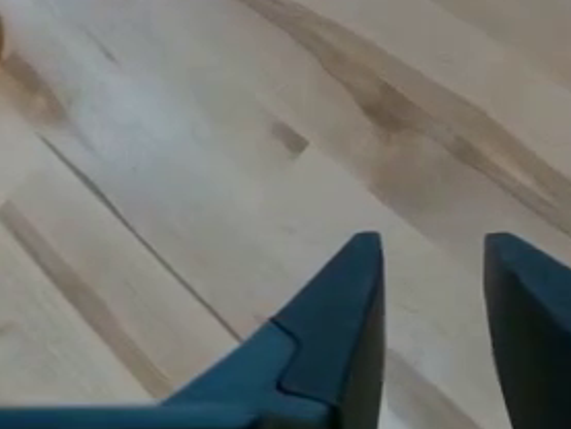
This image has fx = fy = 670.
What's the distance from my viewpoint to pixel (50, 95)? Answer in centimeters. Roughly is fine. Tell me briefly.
Maybe 37 cm.
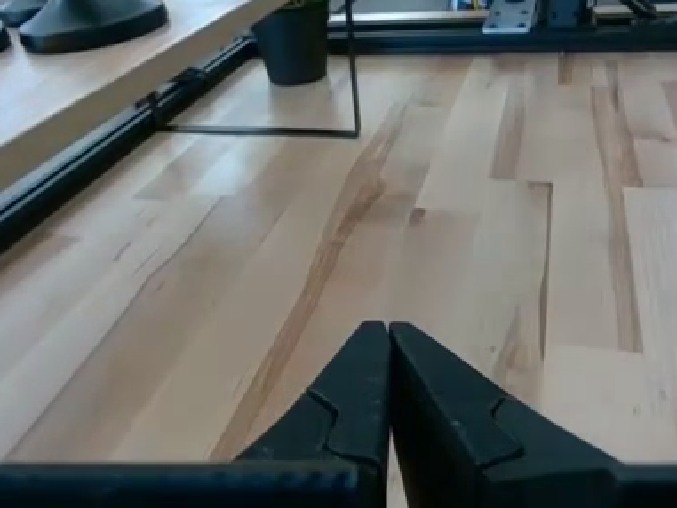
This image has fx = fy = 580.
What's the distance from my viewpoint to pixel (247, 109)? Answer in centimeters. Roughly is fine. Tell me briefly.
Maybe 57 cm.
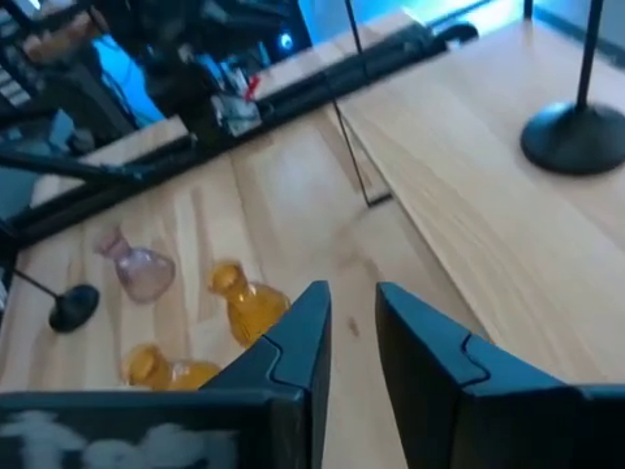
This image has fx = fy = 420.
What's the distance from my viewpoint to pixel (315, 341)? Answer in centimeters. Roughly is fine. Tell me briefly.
Maybe 7 cm.
